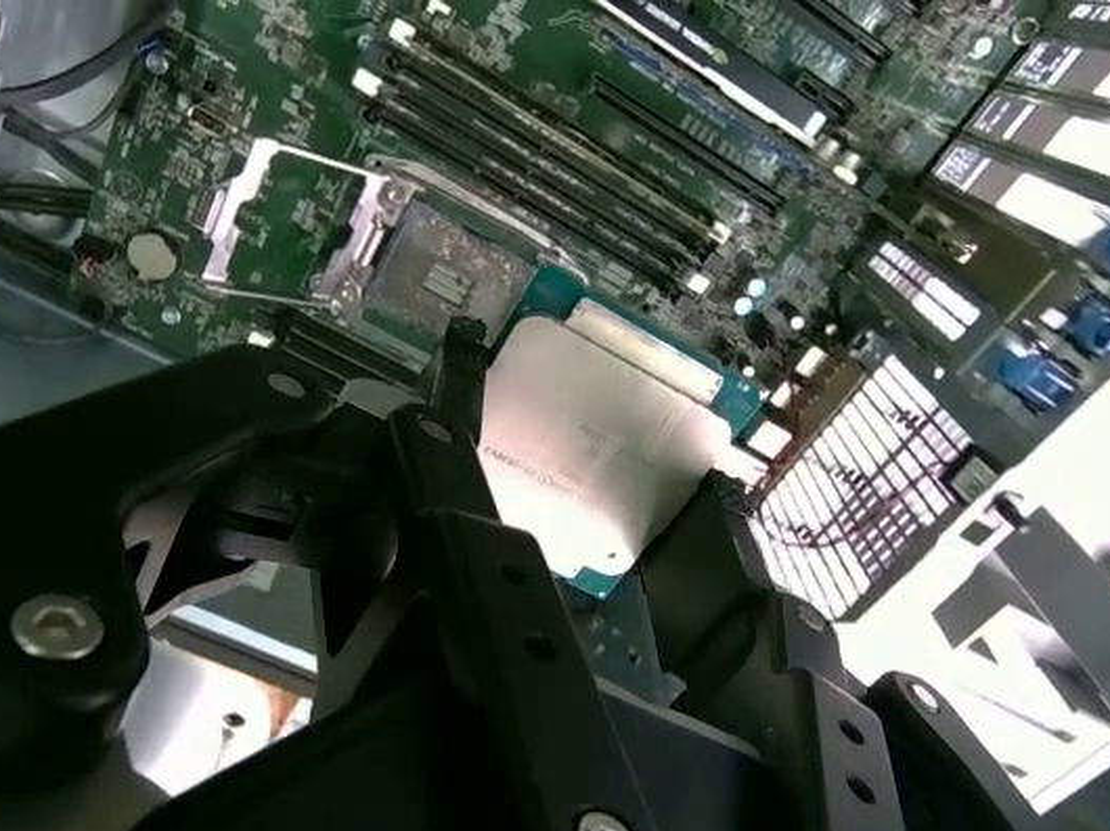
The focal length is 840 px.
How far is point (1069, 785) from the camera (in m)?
0.558
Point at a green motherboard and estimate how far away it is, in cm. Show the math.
Pixel: (369, 166)
Opposite edges: (99, 184), (912, 184)
Apparent span = 912 − 99 = 813 px
Real span ≈ 32.7 cm
Depth = focal length × real span / apparent span = 840 × 32.7 / 813 = 33.8 cm
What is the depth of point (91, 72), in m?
0.270
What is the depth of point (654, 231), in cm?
33.9
